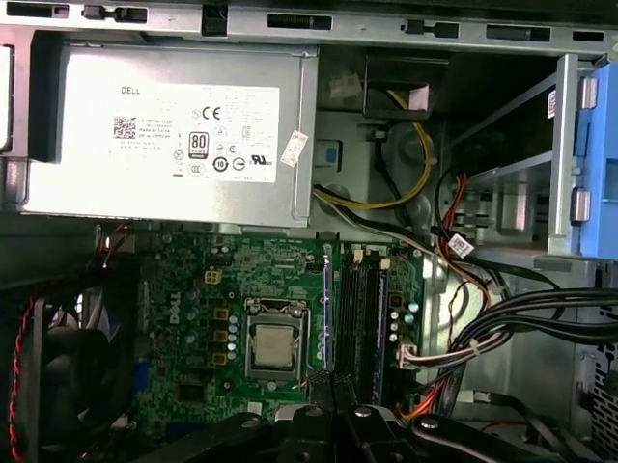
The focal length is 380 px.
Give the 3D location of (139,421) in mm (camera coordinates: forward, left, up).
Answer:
(316, 140, -155)

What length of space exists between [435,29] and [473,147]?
0.129 metres

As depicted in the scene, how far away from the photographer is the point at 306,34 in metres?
0.160

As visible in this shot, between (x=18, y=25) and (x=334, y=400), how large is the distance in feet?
0.654

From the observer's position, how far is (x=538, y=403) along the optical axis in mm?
326

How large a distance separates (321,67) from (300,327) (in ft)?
0.638

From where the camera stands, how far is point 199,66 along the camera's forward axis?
17.0 centimetres

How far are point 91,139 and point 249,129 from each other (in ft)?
0.238

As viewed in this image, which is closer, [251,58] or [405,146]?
[251,58]

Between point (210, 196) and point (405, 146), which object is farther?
point (405, 146)

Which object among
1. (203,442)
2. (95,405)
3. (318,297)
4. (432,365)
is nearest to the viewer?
(203,442)

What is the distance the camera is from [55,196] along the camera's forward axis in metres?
0.173

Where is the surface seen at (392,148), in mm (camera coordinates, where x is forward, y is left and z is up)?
(320, -71, 73)

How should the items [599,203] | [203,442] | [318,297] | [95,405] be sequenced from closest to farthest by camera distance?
[203,442], [599,203], [95,405], [318,297]

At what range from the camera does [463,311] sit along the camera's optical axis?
12.68 inches

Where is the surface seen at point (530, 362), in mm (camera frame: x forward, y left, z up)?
(326, -192, -109)

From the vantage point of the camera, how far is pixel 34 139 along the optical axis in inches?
6.51

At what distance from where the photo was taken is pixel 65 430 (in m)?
0.197

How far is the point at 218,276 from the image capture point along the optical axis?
311 mm

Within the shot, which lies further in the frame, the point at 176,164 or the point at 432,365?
the point at 432,365

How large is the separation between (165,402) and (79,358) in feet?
0.429

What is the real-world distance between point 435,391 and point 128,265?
23.1cm

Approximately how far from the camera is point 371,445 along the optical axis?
0.093 meters
